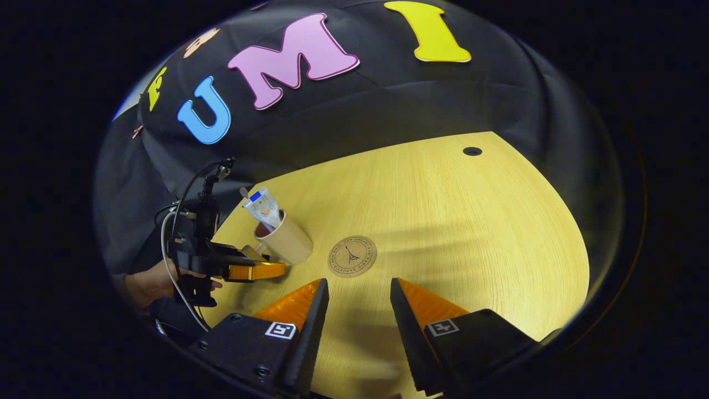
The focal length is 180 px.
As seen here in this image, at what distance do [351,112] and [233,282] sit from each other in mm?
652

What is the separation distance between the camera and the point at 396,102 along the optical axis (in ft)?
1.422

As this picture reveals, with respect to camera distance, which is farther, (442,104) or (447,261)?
(442,104)

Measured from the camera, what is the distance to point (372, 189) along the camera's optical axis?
441 mm

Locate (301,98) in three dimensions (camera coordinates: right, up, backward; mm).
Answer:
(-164, 366, -434)

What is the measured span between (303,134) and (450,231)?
0.552 meters

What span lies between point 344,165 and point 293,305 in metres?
0.562

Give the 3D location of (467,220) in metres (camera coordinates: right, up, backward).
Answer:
(0.191, -0.032, -0.260)

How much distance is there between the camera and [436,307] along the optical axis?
87 millimetres

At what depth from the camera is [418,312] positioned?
0.279 feet

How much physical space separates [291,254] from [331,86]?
19.82 inches

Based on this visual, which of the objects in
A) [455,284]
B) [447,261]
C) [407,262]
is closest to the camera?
[455,284]

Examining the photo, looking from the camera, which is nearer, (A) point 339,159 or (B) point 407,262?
(B) point 407,262

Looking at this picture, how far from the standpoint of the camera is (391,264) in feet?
0.867

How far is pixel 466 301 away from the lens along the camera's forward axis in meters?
0.165

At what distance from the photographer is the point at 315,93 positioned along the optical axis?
42.1cm

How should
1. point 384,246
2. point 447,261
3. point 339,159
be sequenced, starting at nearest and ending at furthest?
point 447,261, point 384,246, point 339,159

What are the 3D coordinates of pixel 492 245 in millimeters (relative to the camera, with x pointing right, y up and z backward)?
(207, -70, -205)

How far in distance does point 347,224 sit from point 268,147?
0.491 meters

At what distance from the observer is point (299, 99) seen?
17.21 inches

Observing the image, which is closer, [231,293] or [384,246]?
[384,246]

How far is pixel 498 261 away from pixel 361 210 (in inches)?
11.65

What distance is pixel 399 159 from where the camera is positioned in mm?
505
